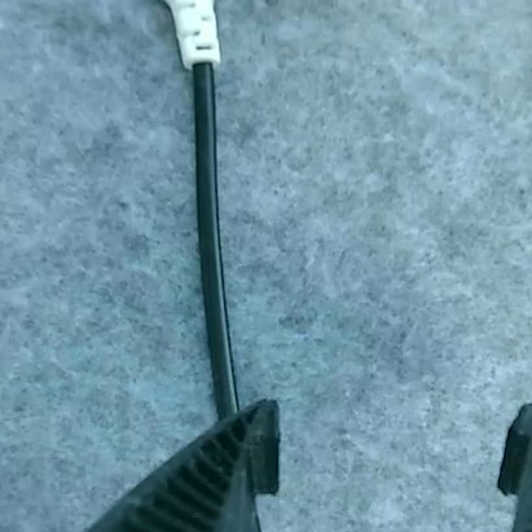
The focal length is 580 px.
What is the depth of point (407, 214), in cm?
15.5
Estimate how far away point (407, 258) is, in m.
0.153
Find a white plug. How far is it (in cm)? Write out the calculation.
Position in the image: (197, 33)
Edges: (176, 35), (216, 30)
Size in the image = √((216 - 176)² + (35 - 30)²) = 40 px
True size ≈ 1.1 cm
Distance = focal length × true size / size in the image = 580 × 1.1 / 40 = 15.9 cm
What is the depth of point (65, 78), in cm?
15.6
